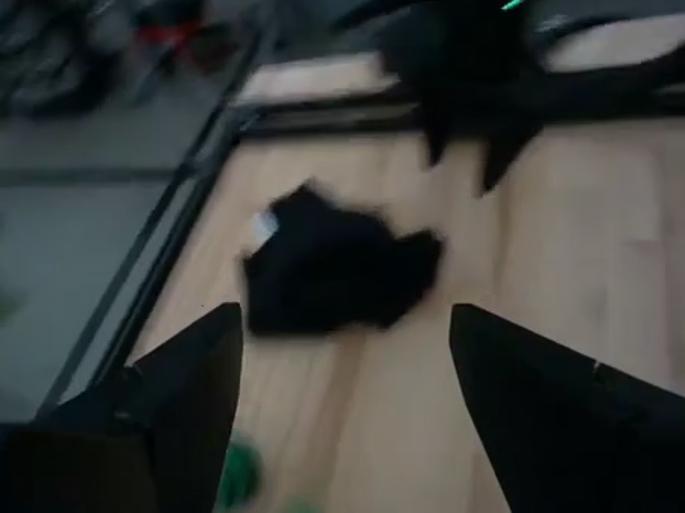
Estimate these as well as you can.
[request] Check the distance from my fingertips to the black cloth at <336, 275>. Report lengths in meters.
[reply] My estimate: 0.364 m.
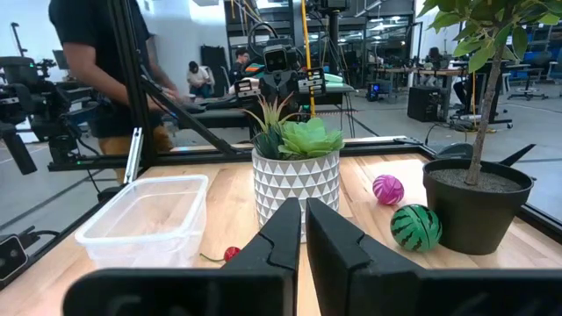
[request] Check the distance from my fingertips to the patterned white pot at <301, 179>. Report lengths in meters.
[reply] My estimate: 0.281 m.
